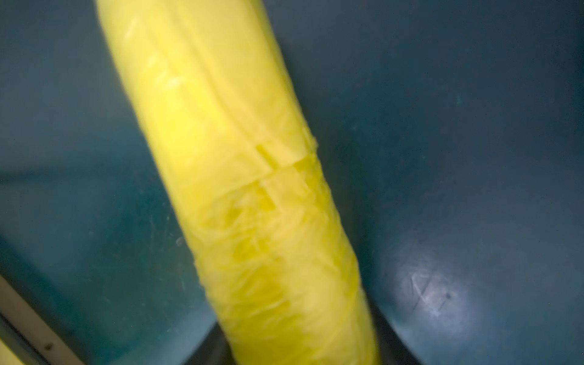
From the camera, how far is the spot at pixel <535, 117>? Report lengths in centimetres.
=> 7.9 centimetres from the camera.
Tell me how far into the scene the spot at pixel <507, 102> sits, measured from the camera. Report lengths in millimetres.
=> It's 80 millimetres away.
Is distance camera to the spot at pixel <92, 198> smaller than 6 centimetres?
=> nope
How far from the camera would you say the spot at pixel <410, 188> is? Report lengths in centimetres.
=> Estimated at 9.0 centimetres.
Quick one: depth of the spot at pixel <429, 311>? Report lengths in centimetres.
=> Looks like 9.4 centimetres.
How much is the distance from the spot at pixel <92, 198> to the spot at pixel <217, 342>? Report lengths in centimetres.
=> 12.2 centimetres
